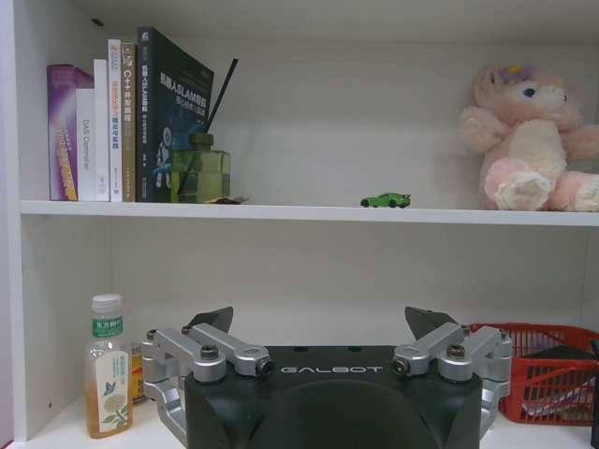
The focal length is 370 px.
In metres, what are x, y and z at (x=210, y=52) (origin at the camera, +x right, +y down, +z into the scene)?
(-0.179, -0.349, 0.721)

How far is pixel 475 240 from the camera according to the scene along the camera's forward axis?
0.744m

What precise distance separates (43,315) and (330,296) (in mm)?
494

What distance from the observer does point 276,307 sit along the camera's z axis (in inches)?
29.76

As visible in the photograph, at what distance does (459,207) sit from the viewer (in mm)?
740

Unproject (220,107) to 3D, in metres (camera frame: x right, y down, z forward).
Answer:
(-0.160, -0.244, 0.730)

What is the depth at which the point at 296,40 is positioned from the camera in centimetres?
71.8

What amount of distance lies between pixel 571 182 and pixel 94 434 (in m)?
0.810

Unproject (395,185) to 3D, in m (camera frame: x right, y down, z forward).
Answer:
(0.189, -0.088, 0.738)

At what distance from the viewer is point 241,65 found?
723mm

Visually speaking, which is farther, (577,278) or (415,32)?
(577,278)

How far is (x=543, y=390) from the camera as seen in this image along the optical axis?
0.583 meters

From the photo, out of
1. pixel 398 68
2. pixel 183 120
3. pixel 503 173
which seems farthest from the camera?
pixel 398 68

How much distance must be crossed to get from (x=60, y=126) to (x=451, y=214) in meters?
0.588

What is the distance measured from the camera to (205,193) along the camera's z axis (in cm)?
61.3

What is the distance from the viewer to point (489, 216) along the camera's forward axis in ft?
1.633

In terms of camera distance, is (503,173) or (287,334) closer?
(503,173)

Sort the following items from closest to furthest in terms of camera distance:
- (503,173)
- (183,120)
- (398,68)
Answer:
(503,173) → (183,120) → (398,68)

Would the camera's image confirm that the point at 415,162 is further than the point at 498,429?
Yes

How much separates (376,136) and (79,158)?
0.524 metres

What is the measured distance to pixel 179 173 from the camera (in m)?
0.618

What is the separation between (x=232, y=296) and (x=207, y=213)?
299 millimetres

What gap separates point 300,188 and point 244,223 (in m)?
0.133
